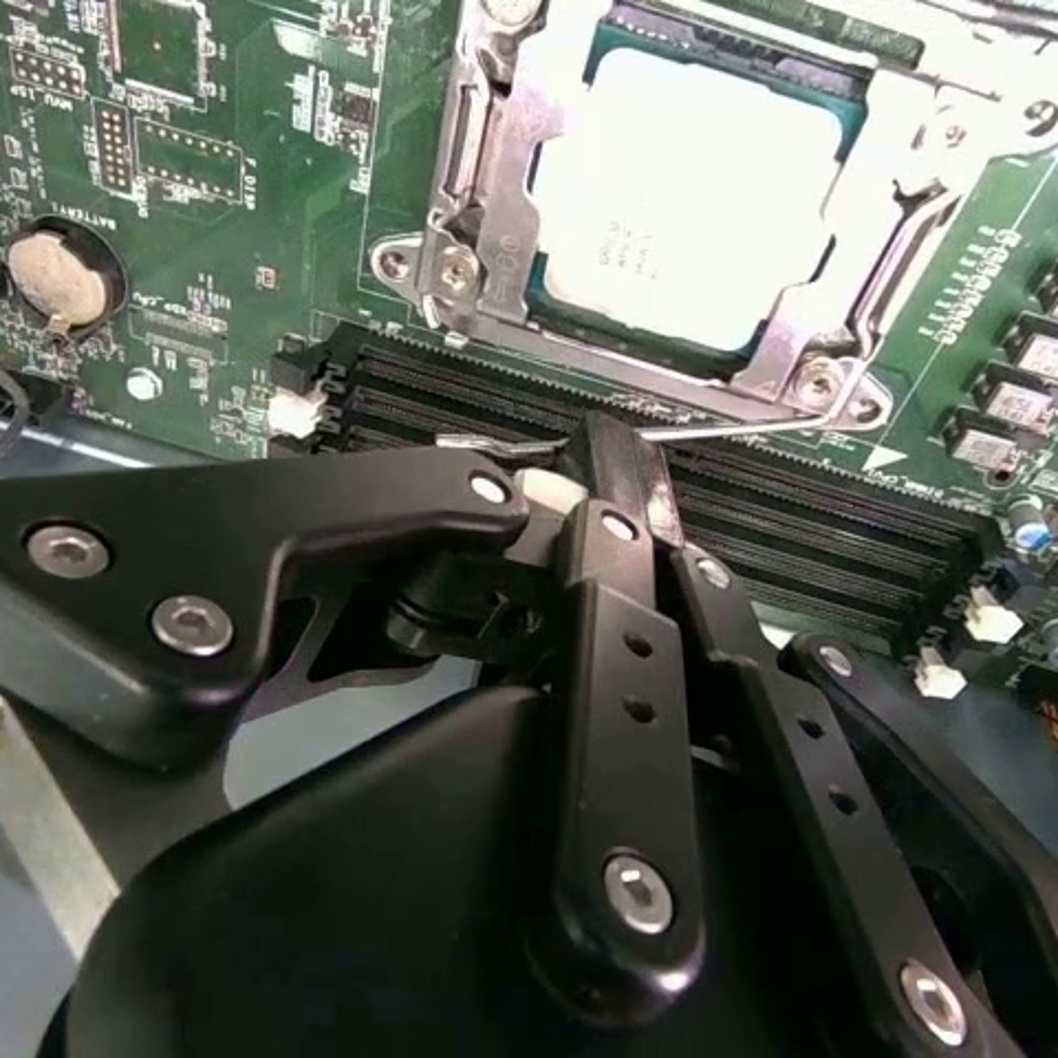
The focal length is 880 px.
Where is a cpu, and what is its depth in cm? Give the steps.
Location: (691, 197)
Endpoints: (543, 161), (825, 241)
Size in the image = sqrt((825 - 543)^2 + (241 - 161)^2) = 293 px
Real size ≈ 4.8 cm
Depth = focal length * real size / size in the image = 880 * 4.8 / 293 = 14.4 cm
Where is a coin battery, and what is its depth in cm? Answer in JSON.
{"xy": [60, 270], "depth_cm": 17.3}
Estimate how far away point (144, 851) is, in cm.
6.6
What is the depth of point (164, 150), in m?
0.159
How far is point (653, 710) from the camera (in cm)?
8.6
